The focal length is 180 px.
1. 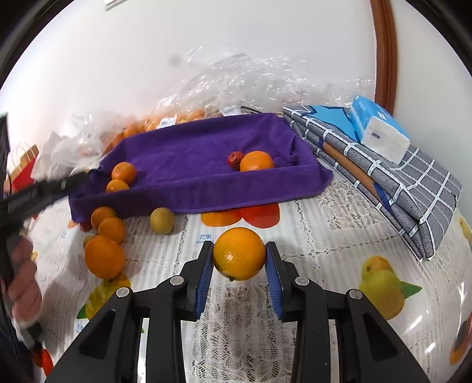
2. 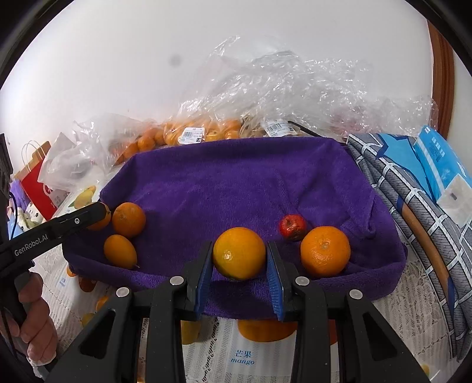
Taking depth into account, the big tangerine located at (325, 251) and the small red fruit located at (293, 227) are 3.8 cm apart.
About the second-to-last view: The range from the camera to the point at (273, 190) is 18.6 cm.
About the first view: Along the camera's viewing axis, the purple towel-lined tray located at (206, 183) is 17.9 cm out.
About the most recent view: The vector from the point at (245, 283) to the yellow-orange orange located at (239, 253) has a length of 2.2 cm.
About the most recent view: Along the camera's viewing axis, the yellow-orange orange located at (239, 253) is 9.9 cm out.
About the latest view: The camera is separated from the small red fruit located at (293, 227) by 14.7 cm.
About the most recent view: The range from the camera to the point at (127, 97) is 36.8 cm.
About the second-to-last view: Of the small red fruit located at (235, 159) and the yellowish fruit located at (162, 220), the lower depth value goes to the yellowish fruit.
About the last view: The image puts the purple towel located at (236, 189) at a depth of 22.0 cm.
